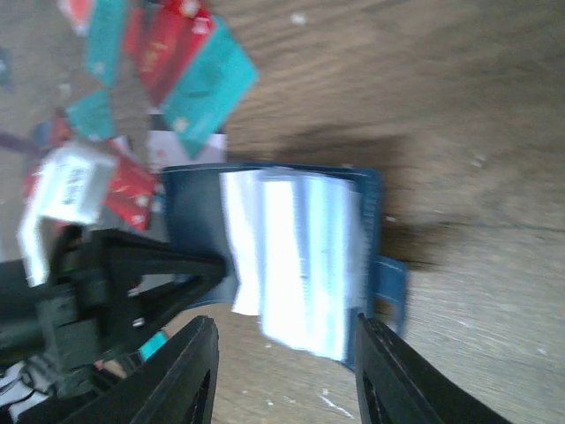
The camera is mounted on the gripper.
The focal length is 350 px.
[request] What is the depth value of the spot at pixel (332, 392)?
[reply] 21.6 cm
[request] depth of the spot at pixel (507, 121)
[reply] 13.9 cm
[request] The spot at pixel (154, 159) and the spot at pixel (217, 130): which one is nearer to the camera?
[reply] the spot at pixel (217, 130)
